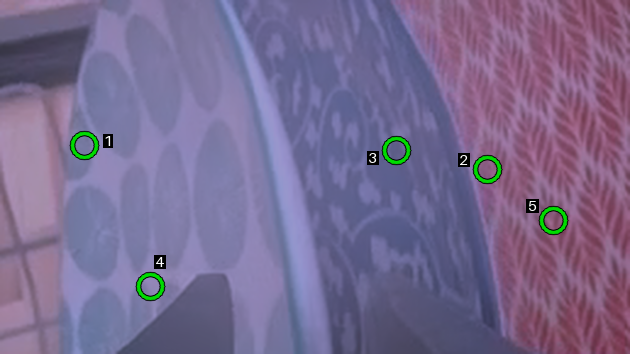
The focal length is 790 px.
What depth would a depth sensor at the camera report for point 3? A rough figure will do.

I'd estimate 13cm.

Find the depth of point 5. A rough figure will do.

Point 5 sits about 20cm away.

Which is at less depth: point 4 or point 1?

Point 4 is closer.

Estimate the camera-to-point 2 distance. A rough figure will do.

Roughly 22cm.

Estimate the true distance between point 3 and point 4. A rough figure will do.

~9cm

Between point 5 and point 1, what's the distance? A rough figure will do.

Roughly 13cm.

